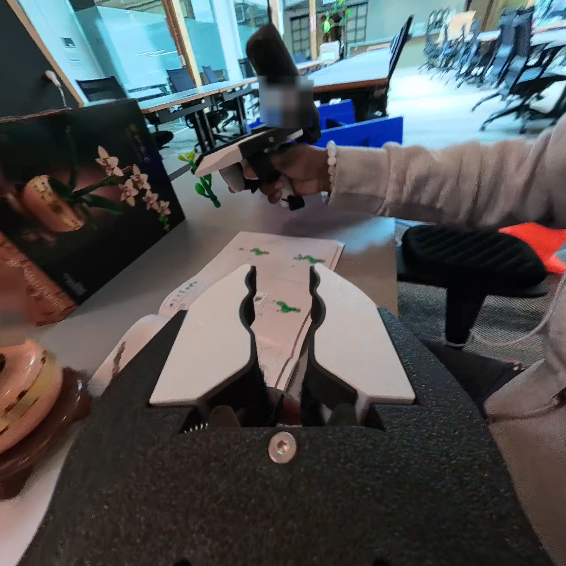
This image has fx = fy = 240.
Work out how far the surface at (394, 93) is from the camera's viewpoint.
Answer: 467.0 centimeters
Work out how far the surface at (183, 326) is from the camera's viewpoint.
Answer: 8.6 centimeters
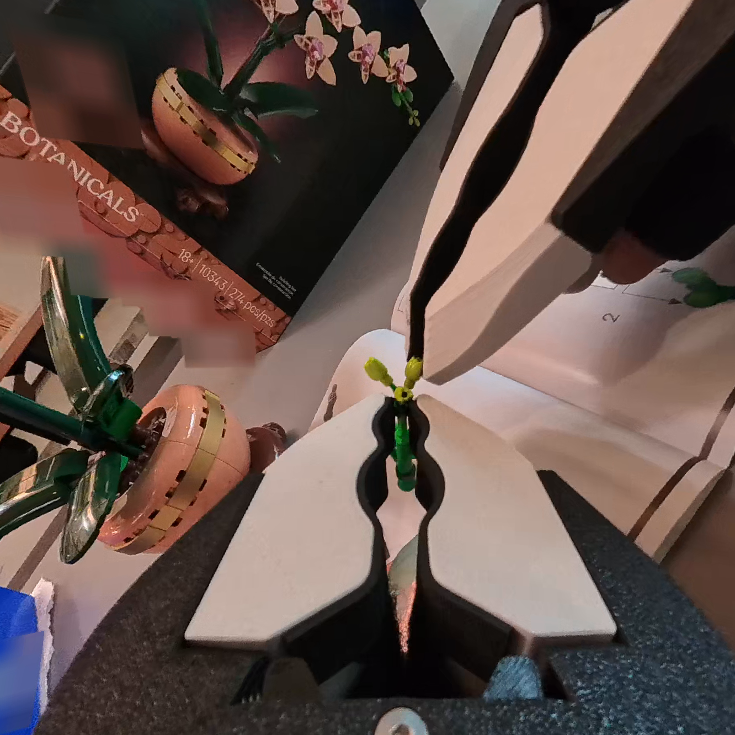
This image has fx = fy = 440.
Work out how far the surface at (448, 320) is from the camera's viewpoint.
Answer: 11.4 centimeters
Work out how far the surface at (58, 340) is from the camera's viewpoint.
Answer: 21.1 centimeters
